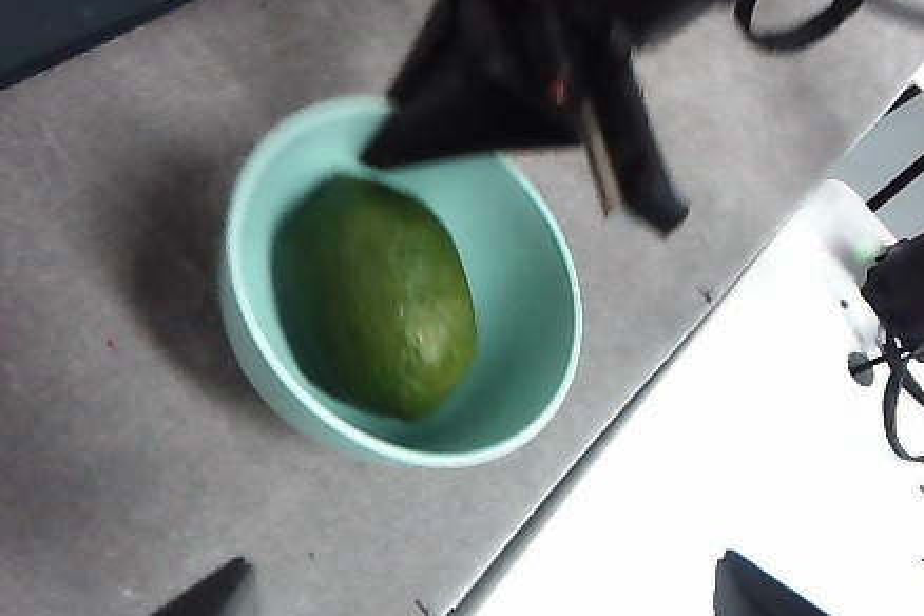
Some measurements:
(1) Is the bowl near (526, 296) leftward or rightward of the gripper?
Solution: right
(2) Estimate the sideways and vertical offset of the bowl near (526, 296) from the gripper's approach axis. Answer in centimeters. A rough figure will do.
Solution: 1 to the right, then 3 down
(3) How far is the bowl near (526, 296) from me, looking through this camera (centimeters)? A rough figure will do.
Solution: 35
